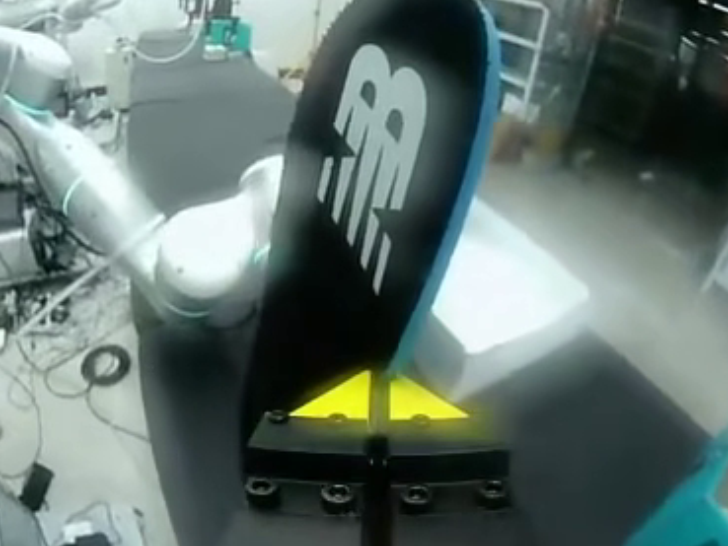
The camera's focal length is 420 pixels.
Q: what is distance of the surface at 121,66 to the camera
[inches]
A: That's 118.9 in.
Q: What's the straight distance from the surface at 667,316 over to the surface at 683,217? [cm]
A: They're about 175.6 cm apart.
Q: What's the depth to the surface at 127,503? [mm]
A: Around 937 mm.
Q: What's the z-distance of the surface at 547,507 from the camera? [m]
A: 0.415 m.
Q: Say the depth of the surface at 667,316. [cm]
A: Depth: 190.6 cm.
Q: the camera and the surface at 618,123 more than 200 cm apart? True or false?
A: true
